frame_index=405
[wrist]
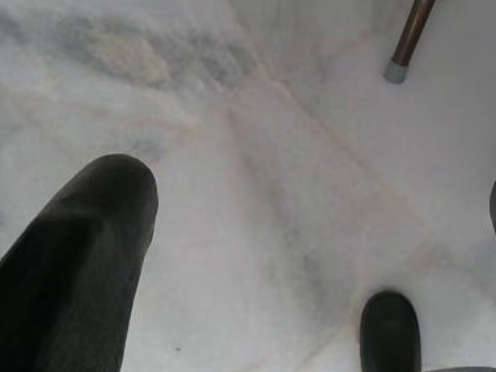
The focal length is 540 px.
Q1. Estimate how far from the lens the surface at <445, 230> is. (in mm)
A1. About 620 millimeters.

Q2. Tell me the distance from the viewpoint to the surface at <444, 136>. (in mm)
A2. About 624 millimeters.

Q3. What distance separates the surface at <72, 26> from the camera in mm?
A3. About 693 millimeters.

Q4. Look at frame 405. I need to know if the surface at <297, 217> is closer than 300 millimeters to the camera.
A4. No.

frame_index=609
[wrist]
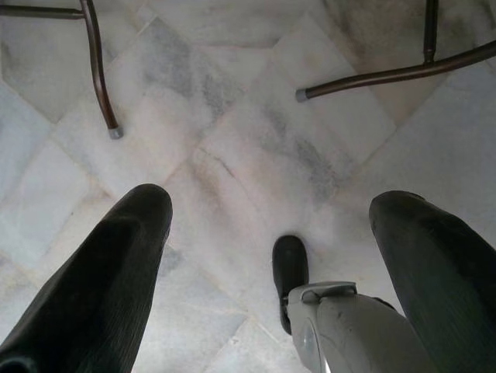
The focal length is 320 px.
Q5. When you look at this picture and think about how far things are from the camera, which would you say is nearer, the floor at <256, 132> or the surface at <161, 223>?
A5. The surface at <161, 223>.

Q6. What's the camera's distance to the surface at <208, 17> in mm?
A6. About 675 millimeters.

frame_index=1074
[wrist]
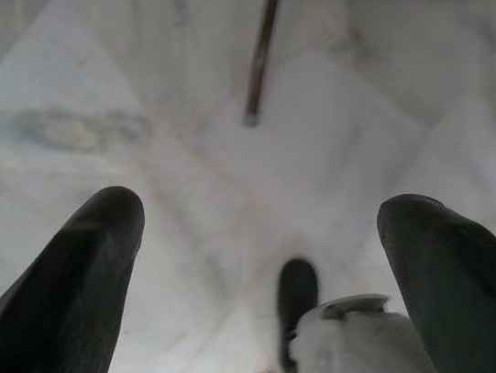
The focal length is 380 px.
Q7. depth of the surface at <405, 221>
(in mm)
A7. About 94 millimeters.

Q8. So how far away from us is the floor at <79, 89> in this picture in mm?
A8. About 678 millimeters.

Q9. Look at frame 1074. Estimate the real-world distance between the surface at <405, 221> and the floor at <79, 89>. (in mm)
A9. About 706 millimeters.

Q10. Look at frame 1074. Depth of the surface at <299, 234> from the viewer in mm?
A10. About 640 millimeters.

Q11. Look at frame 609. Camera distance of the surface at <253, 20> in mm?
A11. About 671 millimeters.

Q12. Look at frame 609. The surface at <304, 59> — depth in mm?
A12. About 661 millimeters.

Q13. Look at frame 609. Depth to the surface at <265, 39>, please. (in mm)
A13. About 668 millimeters.

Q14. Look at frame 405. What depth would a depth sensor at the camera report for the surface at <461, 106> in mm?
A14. About 623 millimeters.

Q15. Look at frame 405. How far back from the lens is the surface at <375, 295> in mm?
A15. About 629 millimeters.

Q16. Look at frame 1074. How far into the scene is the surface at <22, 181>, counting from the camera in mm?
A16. About 664 millimeters.

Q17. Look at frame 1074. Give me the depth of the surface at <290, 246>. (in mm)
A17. About 639 millimeters.

